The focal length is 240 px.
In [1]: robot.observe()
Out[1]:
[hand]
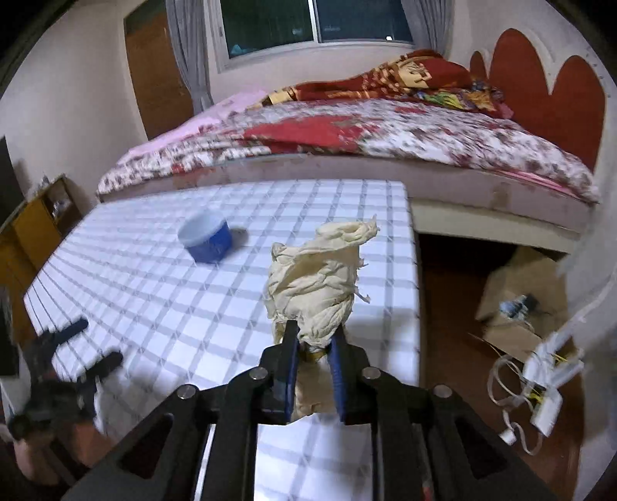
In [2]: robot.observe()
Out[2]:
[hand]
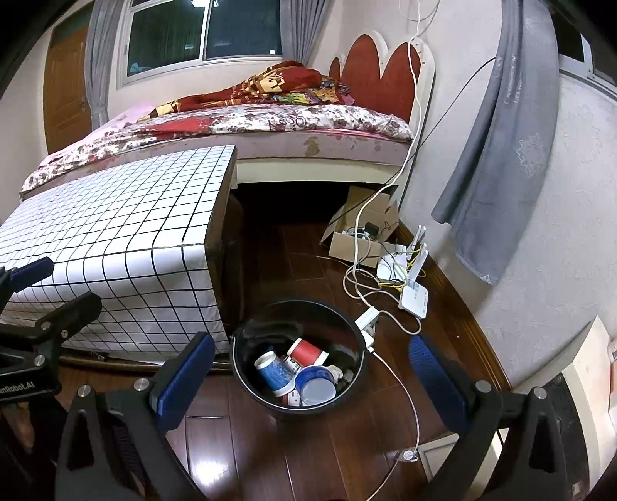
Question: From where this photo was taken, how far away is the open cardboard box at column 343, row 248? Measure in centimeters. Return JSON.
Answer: {"answer_cm": 91.5}

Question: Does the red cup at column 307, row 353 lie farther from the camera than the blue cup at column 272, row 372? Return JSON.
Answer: {"answer": true}

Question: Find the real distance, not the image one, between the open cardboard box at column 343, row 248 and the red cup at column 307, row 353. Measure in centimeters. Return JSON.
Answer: {"answer_cm": 49.6}

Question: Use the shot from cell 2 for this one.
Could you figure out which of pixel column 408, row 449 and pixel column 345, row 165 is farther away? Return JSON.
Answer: {"answer": "pixel column 345, row 165"}

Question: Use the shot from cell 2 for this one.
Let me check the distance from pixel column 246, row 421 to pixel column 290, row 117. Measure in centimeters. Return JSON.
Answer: {"answer_cm": 94.8}

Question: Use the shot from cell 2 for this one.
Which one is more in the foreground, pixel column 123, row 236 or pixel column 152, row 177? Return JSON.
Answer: {"answer": "pixel column 123, row 236"}

